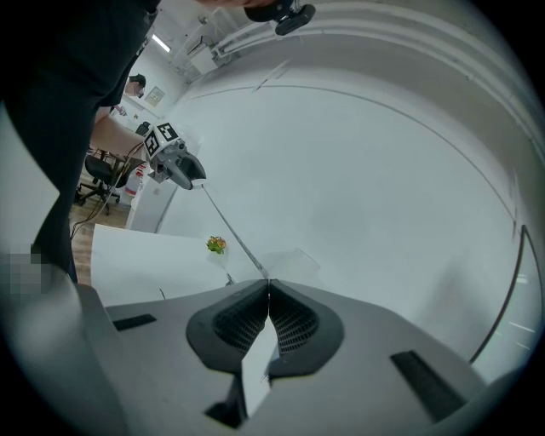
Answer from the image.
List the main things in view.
Two grippers, a person, a small plant-like item, a white surface, an office chair
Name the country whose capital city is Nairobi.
Kenya
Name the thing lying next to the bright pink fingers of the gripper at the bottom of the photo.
The fingers are black, not pink; a thin white piece is between them.
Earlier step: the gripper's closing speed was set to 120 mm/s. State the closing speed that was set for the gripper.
120 mm/s
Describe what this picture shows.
A wide-angle view from a gripper shows its dark ribbed fingers in front of a white surface, with a second gripper, a person in dark clothing and a small colourful plant-like item nearby.
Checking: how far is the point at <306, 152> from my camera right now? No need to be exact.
Around 65 centimeters.
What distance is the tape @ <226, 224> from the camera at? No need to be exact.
Around 75 centimeters.
